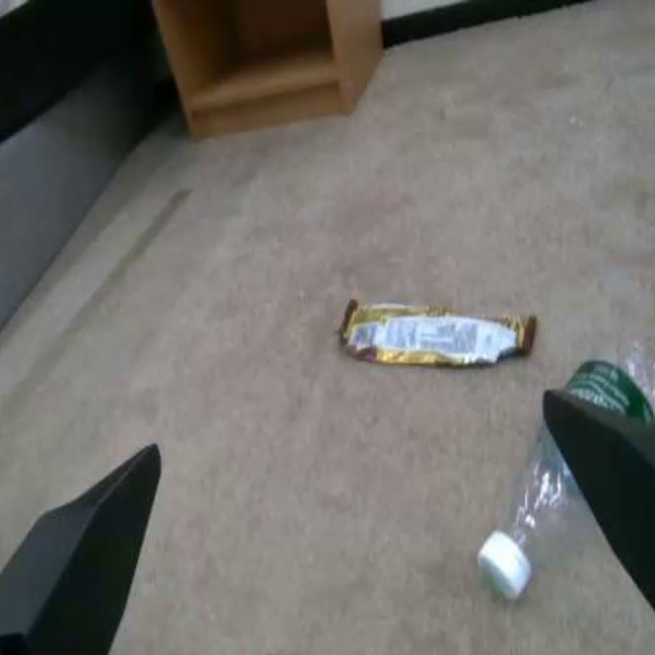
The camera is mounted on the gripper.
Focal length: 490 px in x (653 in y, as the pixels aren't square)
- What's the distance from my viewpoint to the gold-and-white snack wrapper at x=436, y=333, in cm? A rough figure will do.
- 49 cm.
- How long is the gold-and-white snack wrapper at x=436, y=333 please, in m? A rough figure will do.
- 0.20 m.
